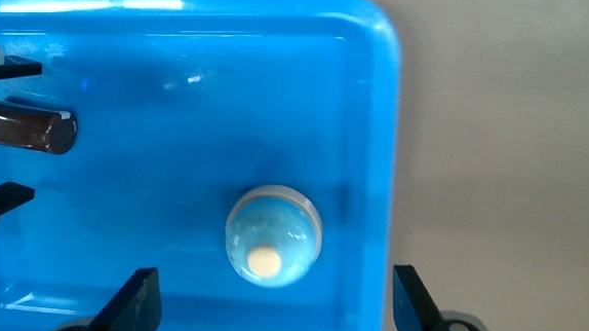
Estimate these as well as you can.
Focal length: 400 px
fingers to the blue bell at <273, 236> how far 2.9 in.
